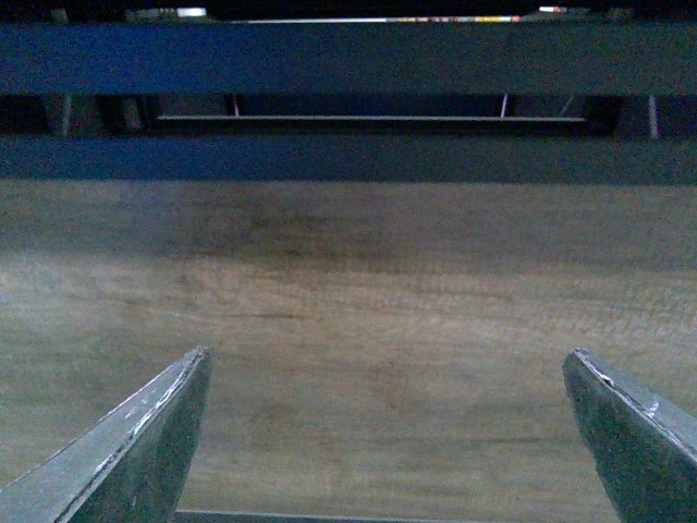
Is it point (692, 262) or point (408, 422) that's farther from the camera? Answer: point (408, 422)
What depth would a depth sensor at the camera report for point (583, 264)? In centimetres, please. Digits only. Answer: 26.2
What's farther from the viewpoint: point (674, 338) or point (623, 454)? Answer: point (674, 338)
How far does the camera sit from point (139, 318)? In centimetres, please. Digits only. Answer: 29.9
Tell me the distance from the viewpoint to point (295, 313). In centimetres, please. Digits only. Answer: 29.1
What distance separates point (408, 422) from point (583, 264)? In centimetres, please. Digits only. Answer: 17.1
